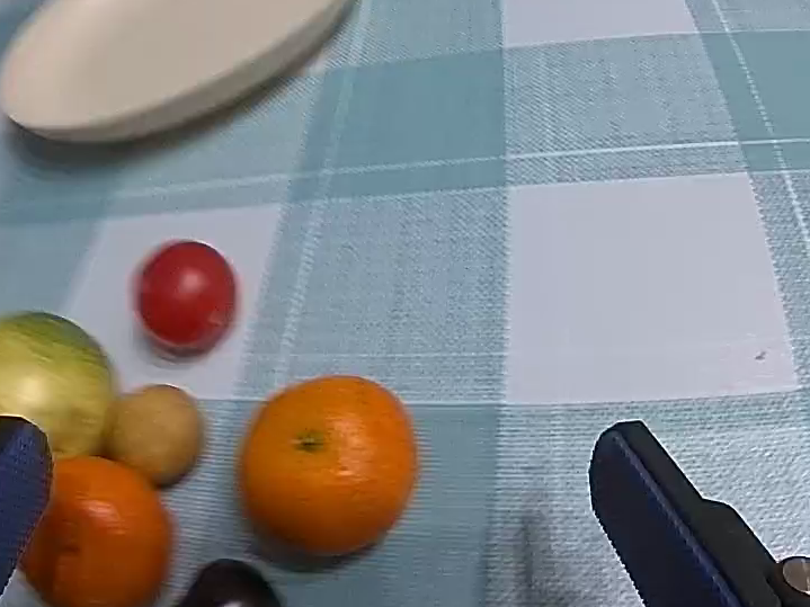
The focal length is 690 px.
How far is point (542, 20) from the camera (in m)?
0.255
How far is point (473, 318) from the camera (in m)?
0.182
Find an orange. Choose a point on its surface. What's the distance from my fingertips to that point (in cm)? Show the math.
Where the fingertips would meet: pixel (325, 433), depth ≈ 12.9 cm
Orange: pixel (327, 465), depth ≈ 13.4 cm
Ahead = object depth - fingertip depth = 13.4 - 12.9 = 0.5 cm
Right of the fingertips ≈ 0.0 cm
Down from the fingertips ≈ 0.8 cm
Total distance = √(ahead² + right² + down²) = √(0.5² + 0.0² + 0.8²) = 0.9 cm
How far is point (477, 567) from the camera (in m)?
0.140
